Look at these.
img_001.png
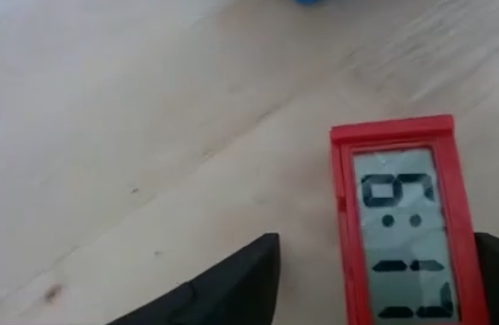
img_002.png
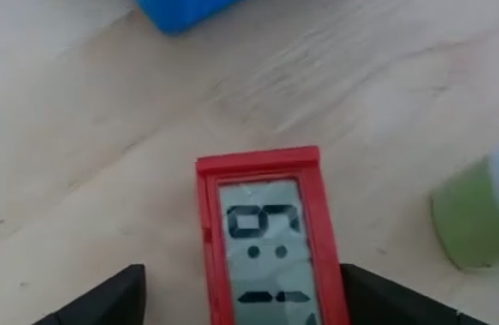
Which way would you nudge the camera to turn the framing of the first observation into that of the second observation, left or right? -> Right.
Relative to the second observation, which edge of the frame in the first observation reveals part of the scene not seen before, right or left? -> Left.
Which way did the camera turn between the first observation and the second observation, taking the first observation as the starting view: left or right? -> Right.
